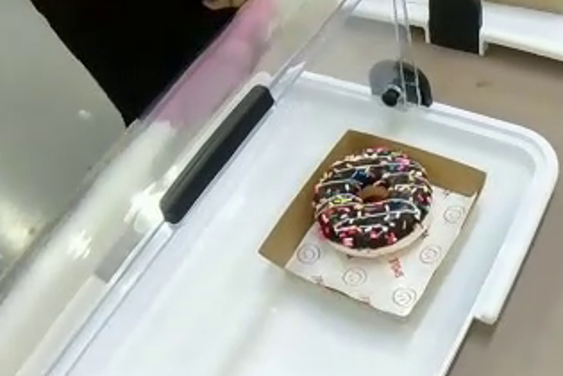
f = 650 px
After a pan to centre the nut donut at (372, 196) that goes twice as far as needed, on which side of centre does the nut donut end up, left or right?
A: right
B: left
B
If you faced the camera, which of your ears, right or left, would be farther from the nut donut?
A: left
B: right
B
